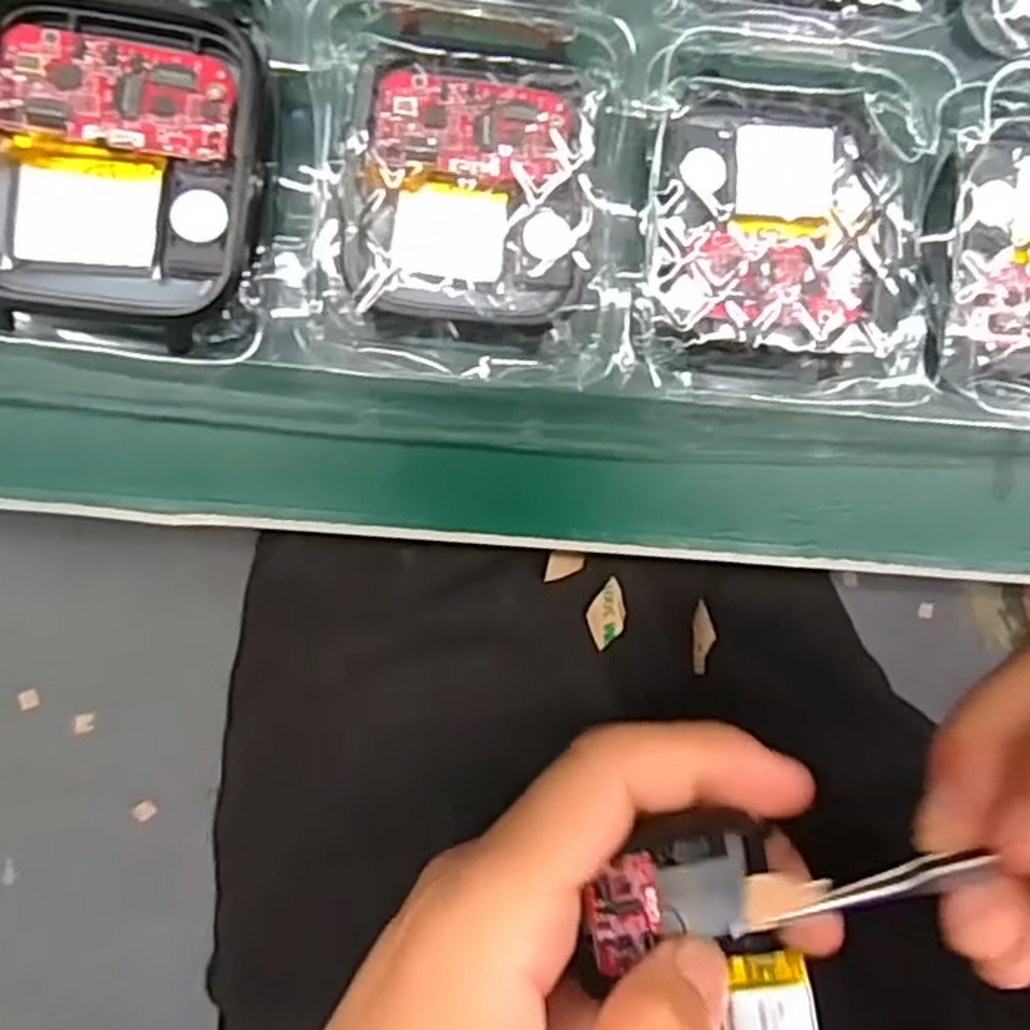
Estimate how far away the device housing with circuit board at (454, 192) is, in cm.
13.5
